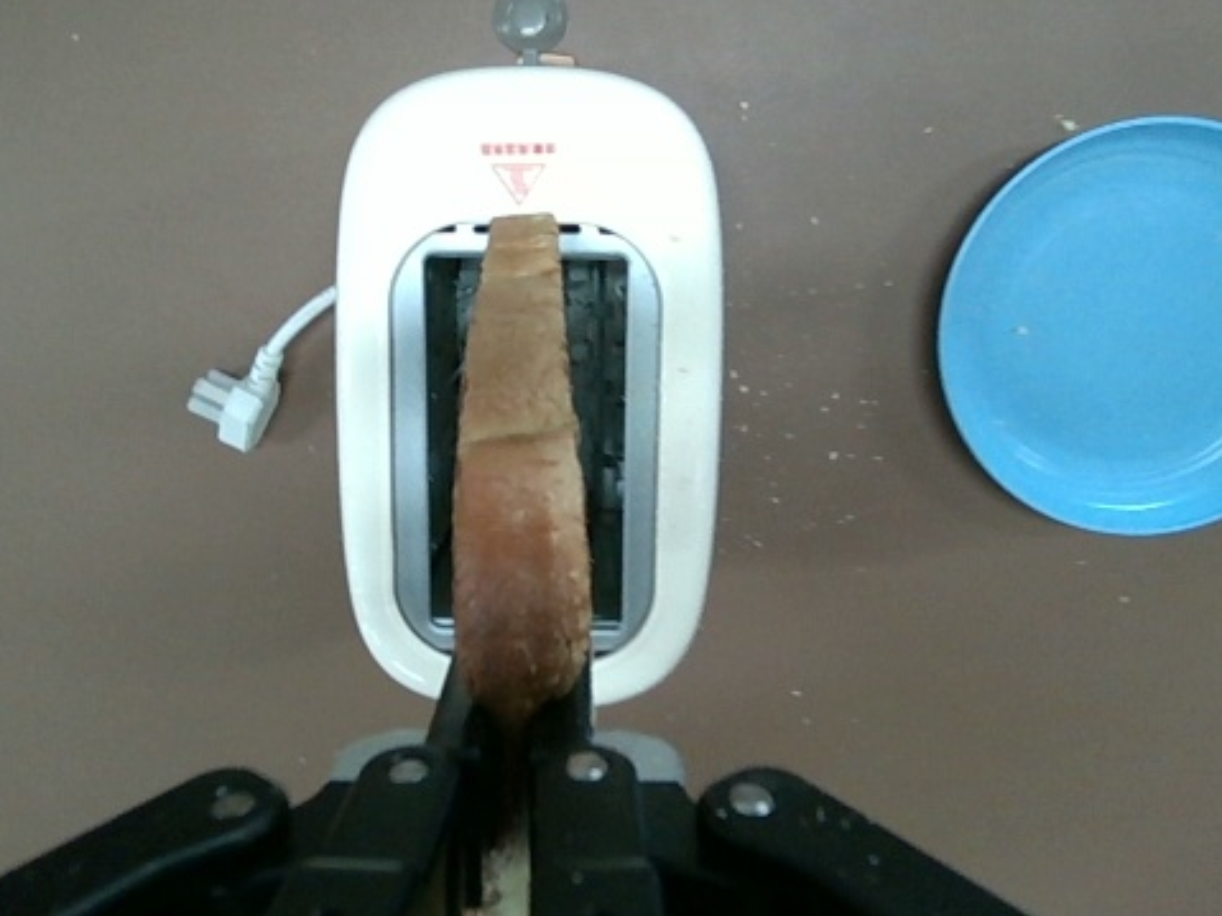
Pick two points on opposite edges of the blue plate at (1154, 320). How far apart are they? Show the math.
Actual span ≈ 19.6 cm
Opposite edges: (1154, 118), (1154, 531)
Span in the image = 531 − 118 = 413 px
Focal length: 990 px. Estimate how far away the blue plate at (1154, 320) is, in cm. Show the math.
Distance = focal length × actual span ÷ span in the image = 990 × 19.6 ÷ 413 = 47.0 cm
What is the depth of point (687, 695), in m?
0.510
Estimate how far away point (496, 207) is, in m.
0.316
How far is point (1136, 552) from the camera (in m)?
0.497
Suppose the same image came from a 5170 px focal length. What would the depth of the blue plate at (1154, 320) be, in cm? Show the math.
Distance = focal length × actual span ÷ span in the image = 5170 × 19.6 ÷ 413 = 245.4 cm
